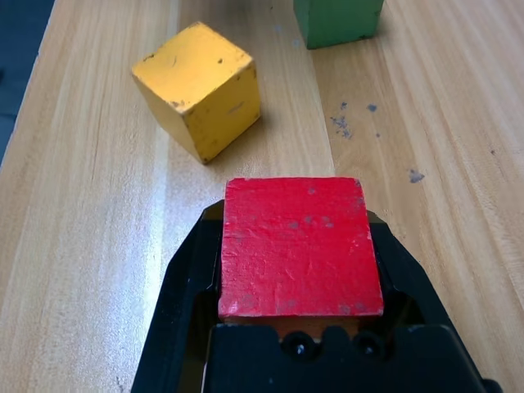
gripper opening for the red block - 4.1 centimetres
